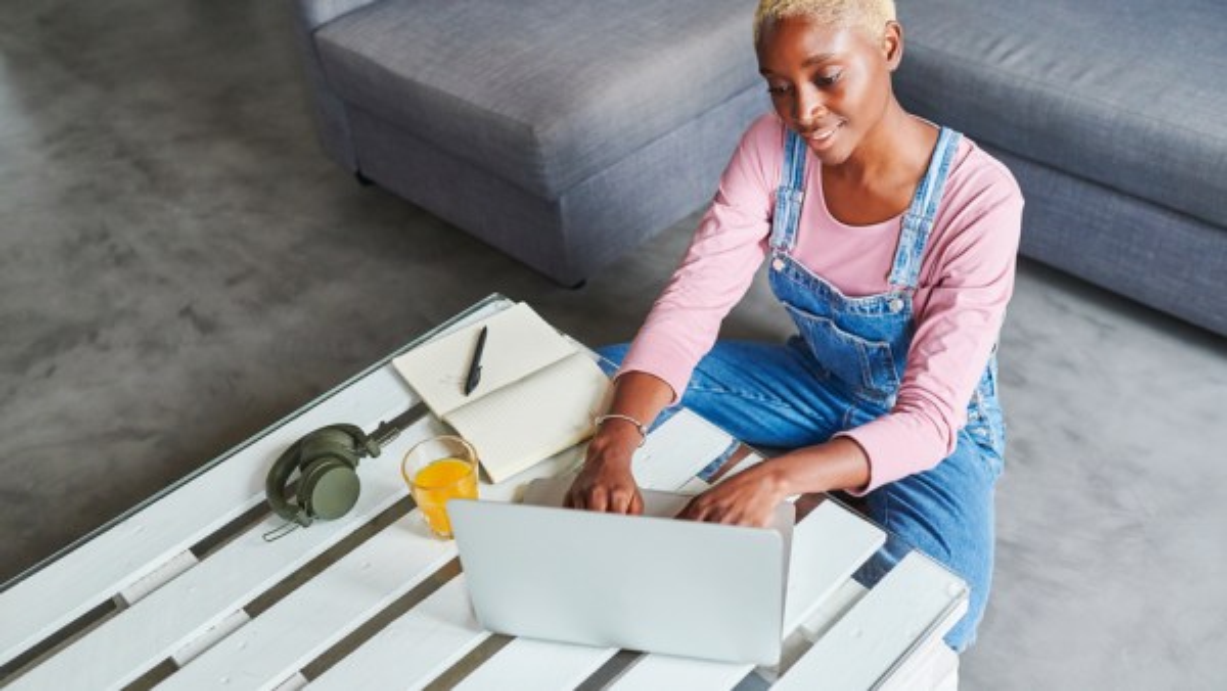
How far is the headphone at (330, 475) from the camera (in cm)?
118.8
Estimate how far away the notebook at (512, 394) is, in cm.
131.8
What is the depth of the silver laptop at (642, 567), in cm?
96.1
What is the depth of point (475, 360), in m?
1.338
